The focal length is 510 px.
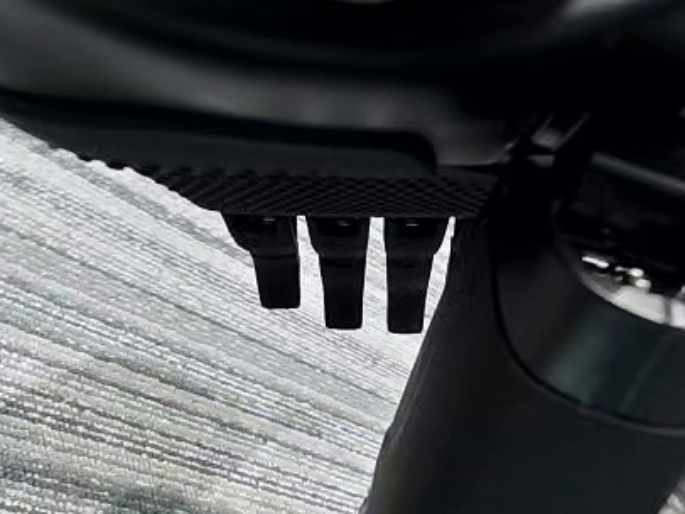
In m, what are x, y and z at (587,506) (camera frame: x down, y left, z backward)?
(0.030, -0.029, -0.056)

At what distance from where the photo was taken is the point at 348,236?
128 millimetres

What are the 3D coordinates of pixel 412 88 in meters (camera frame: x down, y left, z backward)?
(-0.017, -0.007, -0.054)

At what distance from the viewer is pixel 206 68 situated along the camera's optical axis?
5.5cm

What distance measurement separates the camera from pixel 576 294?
0.049 m

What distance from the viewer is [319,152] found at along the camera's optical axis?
65 millimetres

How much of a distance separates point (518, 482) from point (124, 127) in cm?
6.3

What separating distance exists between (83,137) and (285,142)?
2.5cm

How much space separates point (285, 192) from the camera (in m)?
0.081

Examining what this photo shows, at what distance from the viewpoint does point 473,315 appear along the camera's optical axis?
0.059 meters

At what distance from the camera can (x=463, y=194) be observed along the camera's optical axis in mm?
71

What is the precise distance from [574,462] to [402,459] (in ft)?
0.079

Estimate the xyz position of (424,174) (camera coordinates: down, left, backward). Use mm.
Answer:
(-11, -11, -67)

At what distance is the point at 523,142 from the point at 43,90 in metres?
0.053

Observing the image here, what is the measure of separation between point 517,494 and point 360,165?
0.045 meters

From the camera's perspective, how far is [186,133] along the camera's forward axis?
0.210 ft

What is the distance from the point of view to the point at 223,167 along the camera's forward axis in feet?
0.242

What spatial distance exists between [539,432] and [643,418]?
11 millimetres
